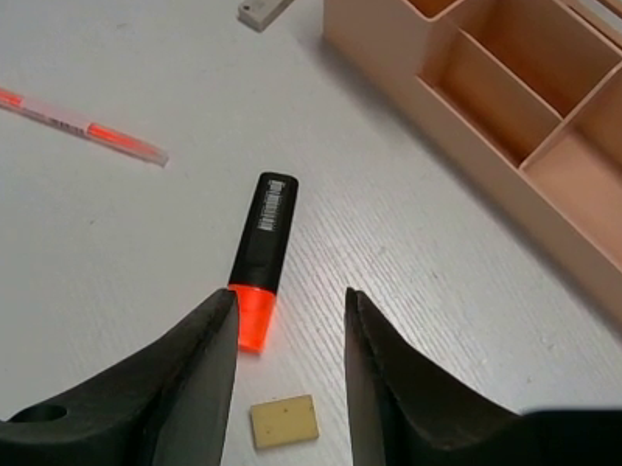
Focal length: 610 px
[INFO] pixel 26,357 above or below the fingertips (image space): Below.
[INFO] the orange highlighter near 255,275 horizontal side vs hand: Left.
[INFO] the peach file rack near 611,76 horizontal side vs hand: Right.
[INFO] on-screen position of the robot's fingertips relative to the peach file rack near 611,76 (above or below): Below.
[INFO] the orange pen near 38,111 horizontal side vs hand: Left.
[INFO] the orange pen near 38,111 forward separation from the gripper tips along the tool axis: 8.6 in.
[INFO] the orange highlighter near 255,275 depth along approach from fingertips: 4.4 in.
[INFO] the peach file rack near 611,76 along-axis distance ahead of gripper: 6.8 in.
